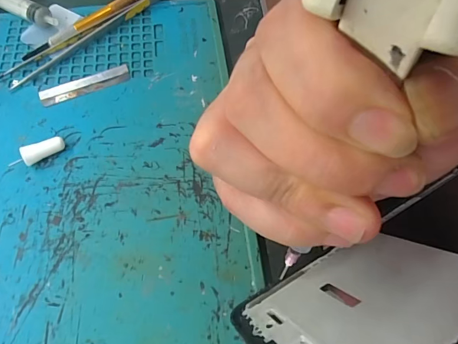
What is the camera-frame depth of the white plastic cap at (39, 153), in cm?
19.8
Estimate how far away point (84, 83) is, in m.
0.22
